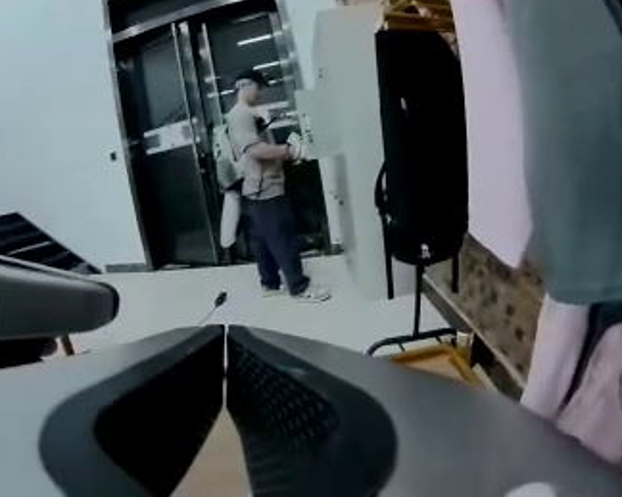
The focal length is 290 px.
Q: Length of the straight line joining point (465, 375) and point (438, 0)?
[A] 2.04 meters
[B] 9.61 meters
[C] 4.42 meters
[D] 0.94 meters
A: D
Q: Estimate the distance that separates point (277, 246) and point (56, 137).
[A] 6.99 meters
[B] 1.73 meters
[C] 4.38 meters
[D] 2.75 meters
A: D
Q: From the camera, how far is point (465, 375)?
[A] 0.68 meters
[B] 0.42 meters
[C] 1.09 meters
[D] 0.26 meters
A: B
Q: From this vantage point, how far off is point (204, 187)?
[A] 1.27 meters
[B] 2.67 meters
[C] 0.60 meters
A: B
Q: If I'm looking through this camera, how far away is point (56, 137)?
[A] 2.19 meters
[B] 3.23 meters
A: A
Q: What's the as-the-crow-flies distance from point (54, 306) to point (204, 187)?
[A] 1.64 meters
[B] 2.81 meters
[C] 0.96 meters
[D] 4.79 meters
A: B
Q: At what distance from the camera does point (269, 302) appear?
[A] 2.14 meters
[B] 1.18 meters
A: A
